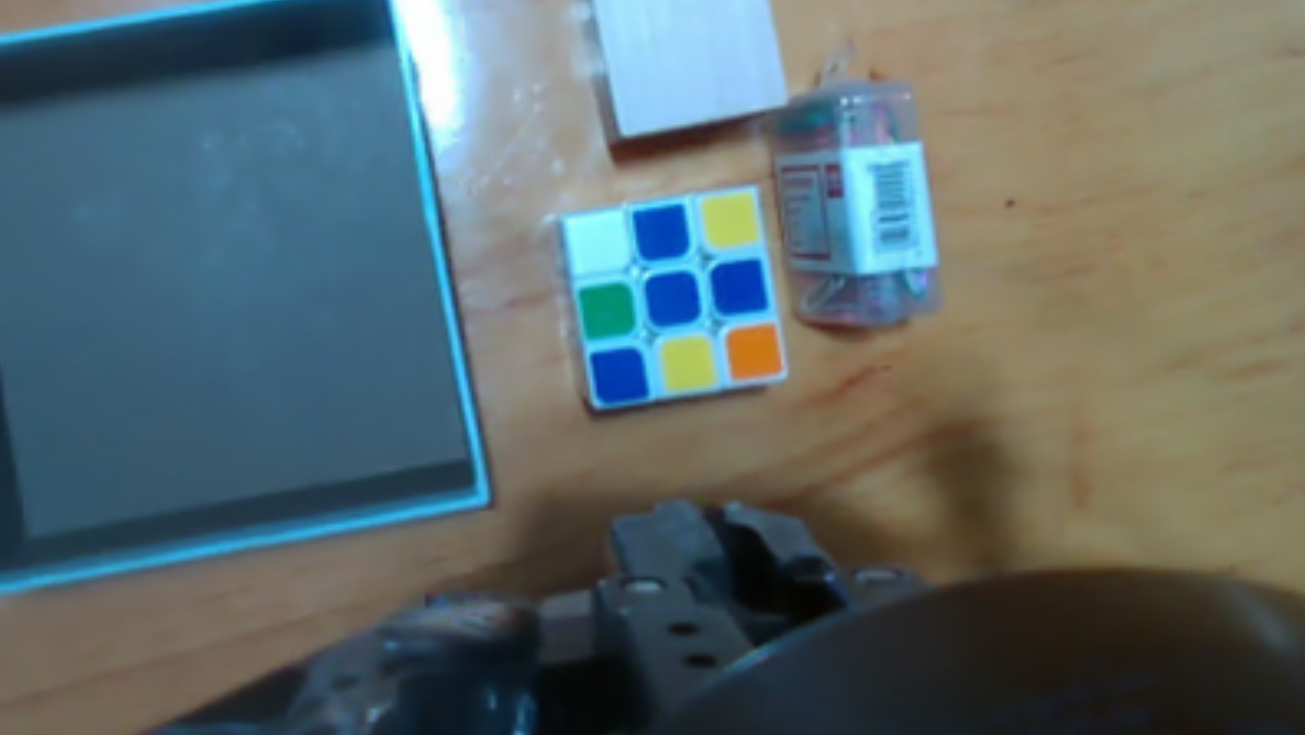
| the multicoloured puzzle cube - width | 5.5 centimeters |
